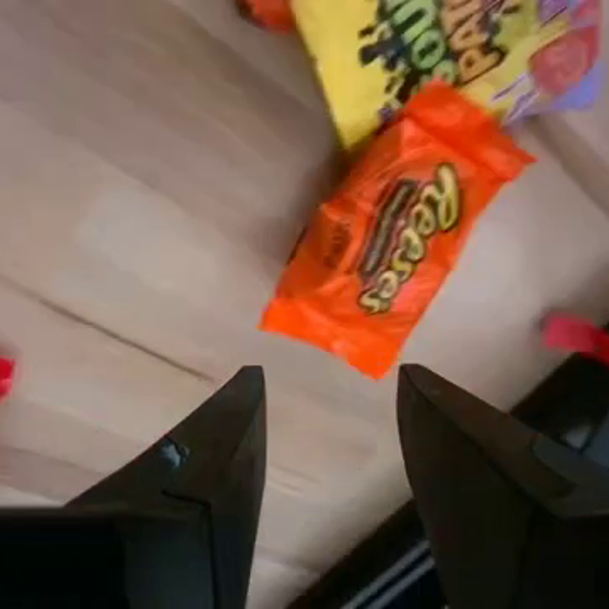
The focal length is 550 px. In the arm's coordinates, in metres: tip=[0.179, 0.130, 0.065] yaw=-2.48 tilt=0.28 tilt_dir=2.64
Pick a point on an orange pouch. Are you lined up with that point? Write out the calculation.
Orange pouch: at (381, 244)
Where the gripper would land: (303, 236)
Offset right in the picture ≈ 0.023 m
Offset up in the picture ≈ -0.001 m
Picture right, in the arm's axes = (cos(yaw), sin(yaw)) = (cos(-2.48), sin(-2.48)) = (-0.789, -0.614)
Picture up, in the arm's axes = (-sin(yaw), cos(yaw)) = (0.614, -0.789)
Move = offset right × picture right + offset up × picture up = 0.023 × (-0.789, -0.614) + (-0.001) × (0.614, -0.789) = (-0.019, -0.013) m
New position = tip + move = (0.179, 0.130) + (-0.019, -0.013) = (0.160, 0.117) m
Length of the move = √((-0.019)² + (-0.013)²) = 0.023 m
Lined up (within 0.02 m)? 0.023 ≥ 0.02, so no
